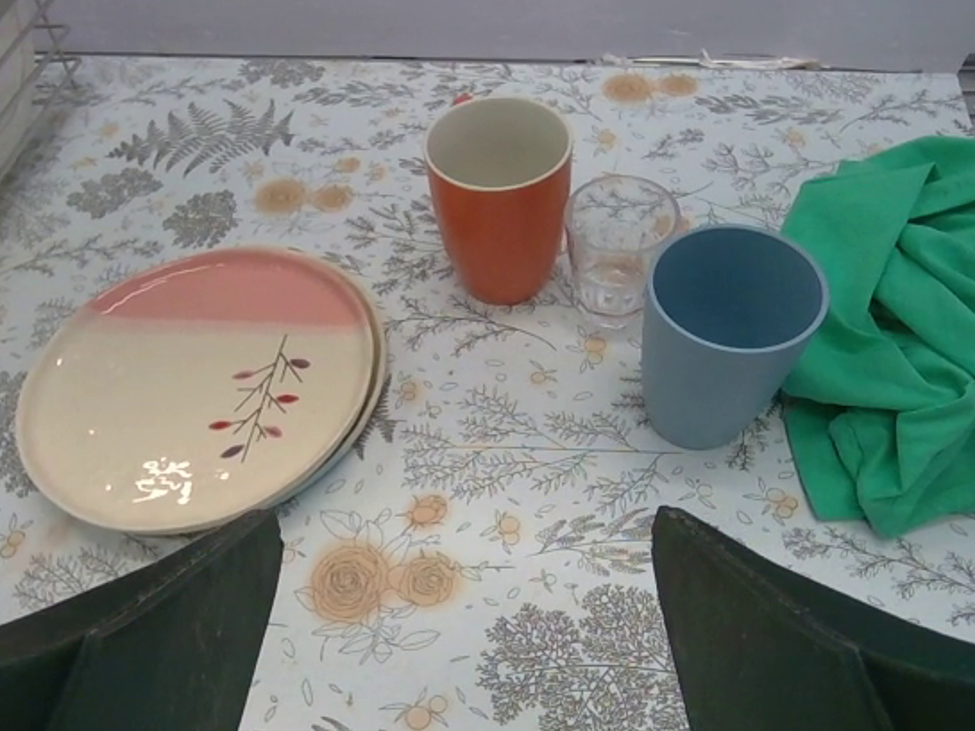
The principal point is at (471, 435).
(1) With axes x right, y down, z forward, give the vector in millimeters that goes from the camera to the light-blue cup.
Solution: 135, -69, 353
(2) Position of the orange mug w.r.t. the fingertips, camera axes x right, y down, z forward, in millimeters.
Solution: 19, -188, 267
